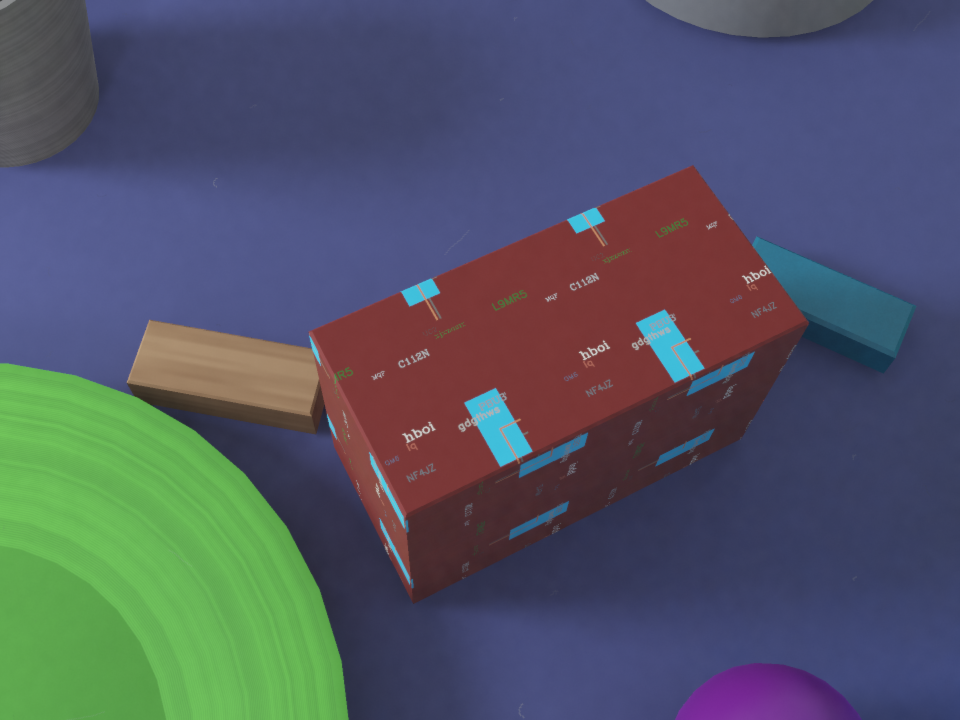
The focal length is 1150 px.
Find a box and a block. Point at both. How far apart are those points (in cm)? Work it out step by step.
Box: pixel (552, 377), depth ≈ 30.8 cm
Block: pixel (228, 377), depth ≈ 37.9 cm
Gap across the image ≈ 10.2 cm
Depth gap = 37.9 - 30.8 = 7.1 cm
Total distance = √(gap across the image² + depth gap²) = √(10.2² + 7.1²) = 12.4 cm
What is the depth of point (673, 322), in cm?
31.6
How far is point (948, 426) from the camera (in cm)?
39.6
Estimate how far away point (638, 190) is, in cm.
33.6
